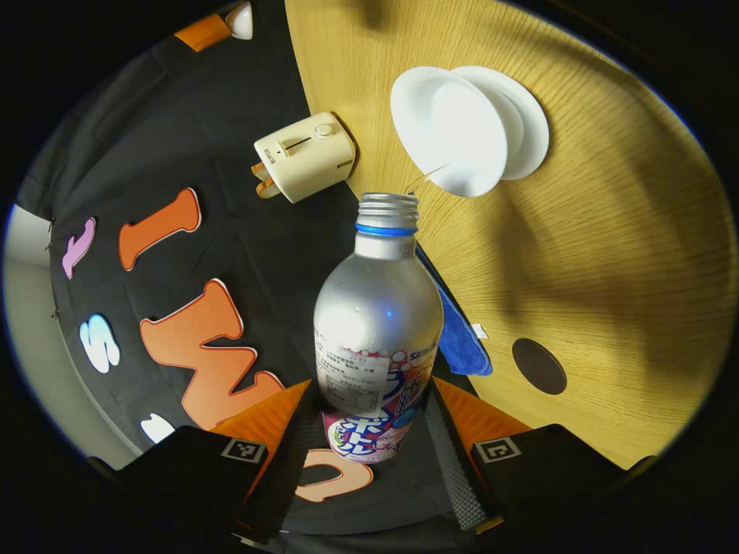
### Please tell me whether point (247, 241) or point (489, 425) is farther from the camera.
point (247, 241)

### Say the depth of the tilted bottle at (377, 338). Give it in inches. Just the number.
3.4

### Need the closer of point (351, 449) and point (563, 263) to the camera.
point (351, 449)

### Please determine whether point (565, 184) is closer to the camera than point (215, 159). Write 1 for yes and 0 for no.
1

### i need the depth for point (263, 415)
Give it in inches. Just the number.
3.5

